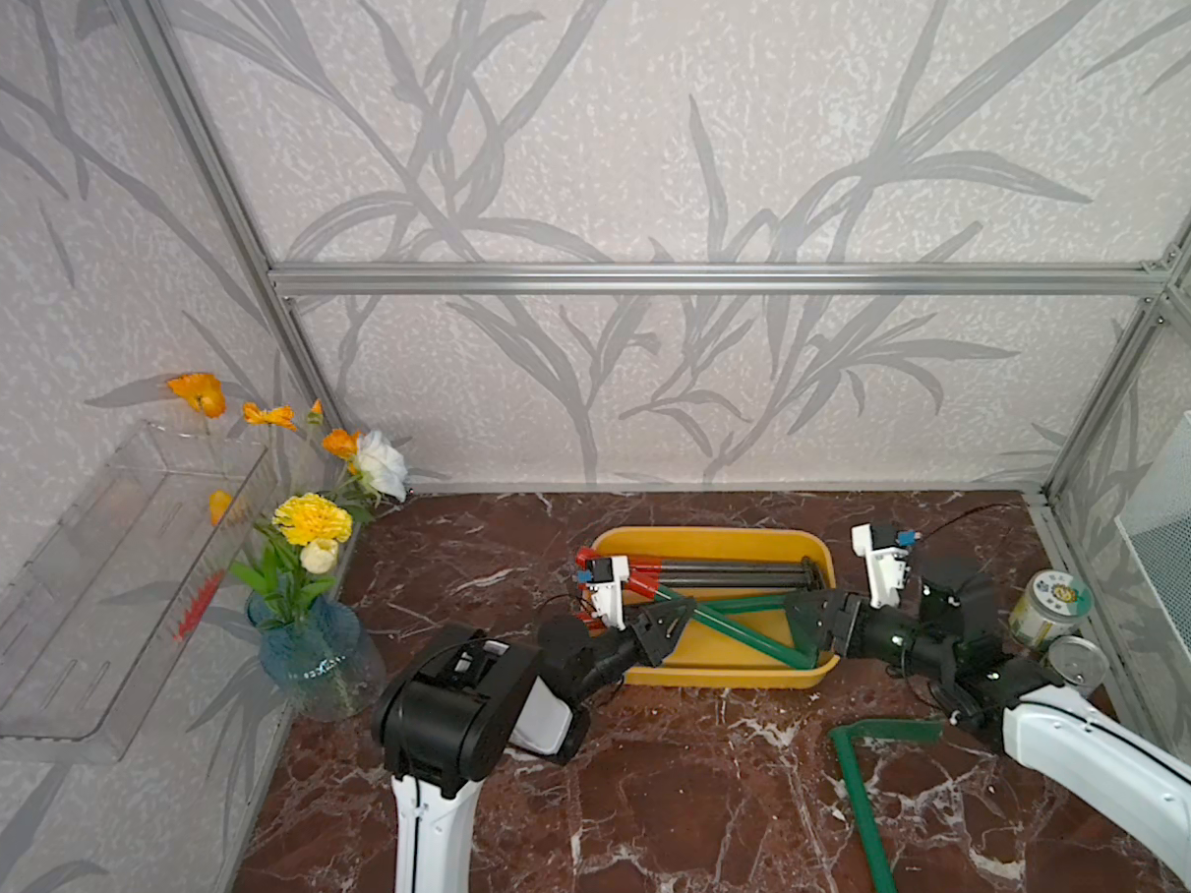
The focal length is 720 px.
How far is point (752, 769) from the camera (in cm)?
92.0
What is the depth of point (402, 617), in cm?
107.3
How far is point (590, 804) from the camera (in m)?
0.89
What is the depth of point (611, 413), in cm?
116.5
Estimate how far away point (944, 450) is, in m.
1.23
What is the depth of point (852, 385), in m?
1.12
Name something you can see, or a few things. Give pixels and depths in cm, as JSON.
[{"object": "aluminium frame profile", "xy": [291, 280], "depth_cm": 95.0}, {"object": "artificial flower bouquet", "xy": [315, 516], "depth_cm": 77.2}, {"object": "blue glass flower vase", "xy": [319, 659], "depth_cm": 88.4}]
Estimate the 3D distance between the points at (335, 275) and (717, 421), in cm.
58.0
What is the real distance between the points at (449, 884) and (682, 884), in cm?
30.4
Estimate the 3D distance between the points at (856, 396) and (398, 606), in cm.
77.5
